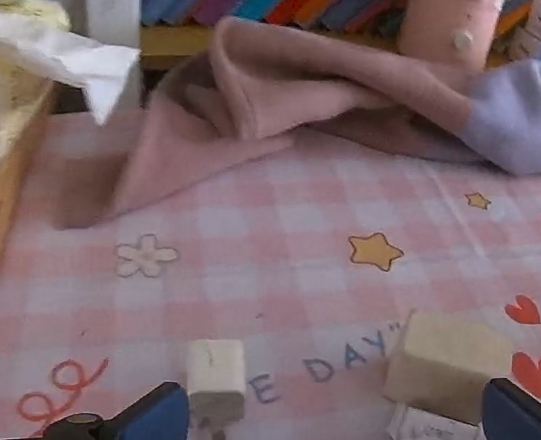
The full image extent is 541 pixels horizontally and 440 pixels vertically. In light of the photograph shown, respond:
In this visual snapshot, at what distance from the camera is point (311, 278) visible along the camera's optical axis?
12.41 inches

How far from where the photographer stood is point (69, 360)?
0.847 ft

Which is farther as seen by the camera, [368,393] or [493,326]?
[493,326]

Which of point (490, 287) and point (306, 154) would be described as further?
point (306, 154)

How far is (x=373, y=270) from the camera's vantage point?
0.325 meters

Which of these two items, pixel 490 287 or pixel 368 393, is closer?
pixel 368 393

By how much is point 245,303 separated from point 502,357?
139 millimetres

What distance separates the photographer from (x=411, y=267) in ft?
1.078

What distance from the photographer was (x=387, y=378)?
0.808 ft

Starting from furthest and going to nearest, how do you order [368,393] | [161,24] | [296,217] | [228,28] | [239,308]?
[161,24]
[228,28]
[296,217]
[239,308]
[368,393]

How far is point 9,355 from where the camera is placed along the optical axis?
25.6 cm

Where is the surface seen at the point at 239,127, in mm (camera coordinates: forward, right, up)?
(349, -20, 59)

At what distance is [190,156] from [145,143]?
1.30 inches

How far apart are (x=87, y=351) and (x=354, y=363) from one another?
139mm

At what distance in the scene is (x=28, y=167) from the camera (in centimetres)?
36.8

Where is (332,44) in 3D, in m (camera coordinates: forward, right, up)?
(0.391, 0.044, 0.131)

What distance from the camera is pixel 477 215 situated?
37.6 cm

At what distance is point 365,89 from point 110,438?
34.4 cm

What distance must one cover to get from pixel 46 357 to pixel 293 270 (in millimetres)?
149

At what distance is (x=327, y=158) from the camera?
414 mm

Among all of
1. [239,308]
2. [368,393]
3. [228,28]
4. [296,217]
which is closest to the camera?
[368,393]

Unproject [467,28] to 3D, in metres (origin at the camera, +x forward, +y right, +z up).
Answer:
(0.441, 0.170, 0.174)

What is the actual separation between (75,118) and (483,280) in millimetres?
342
